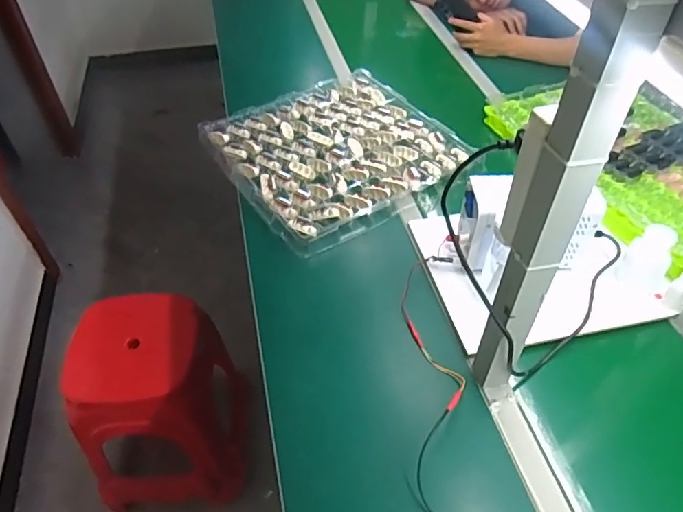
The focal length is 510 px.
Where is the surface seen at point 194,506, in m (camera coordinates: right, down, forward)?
(-0.361, 0.619, 1.264)

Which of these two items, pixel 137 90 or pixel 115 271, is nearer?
pixel 115 271

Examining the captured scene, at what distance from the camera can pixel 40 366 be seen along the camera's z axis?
1469 mm

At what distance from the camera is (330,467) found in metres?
0.65

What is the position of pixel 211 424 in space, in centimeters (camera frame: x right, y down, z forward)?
(-30.8, 40.1, 121.9)

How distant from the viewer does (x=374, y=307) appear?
2.715 ft

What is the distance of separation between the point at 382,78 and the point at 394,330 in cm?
146.3

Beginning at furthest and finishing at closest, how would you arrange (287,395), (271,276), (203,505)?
(203,505) → (271,276) → (287,395)

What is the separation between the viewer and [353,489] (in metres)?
0.63

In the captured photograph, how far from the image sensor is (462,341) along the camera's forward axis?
770 millimetres

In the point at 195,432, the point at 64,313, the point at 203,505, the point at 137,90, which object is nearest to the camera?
the point at 195,432

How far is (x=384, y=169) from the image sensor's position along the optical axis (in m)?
1.01

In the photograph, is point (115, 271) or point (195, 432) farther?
point (115, 271)

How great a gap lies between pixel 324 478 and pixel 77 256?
4.694 ft

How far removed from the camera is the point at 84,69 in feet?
7.27

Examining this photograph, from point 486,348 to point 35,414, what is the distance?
1.28m

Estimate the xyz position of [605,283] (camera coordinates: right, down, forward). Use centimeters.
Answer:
(41.3, 4.4, 80.4)

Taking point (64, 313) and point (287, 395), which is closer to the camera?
point (287, 395)

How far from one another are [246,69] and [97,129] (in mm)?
926

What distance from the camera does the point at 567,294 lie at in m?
0.81

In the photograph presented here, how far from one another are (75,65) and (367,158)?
1776 millimetres

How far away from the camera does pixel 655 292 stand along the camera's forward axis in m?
0.79

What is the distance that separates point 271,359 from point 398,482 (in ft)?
0.81
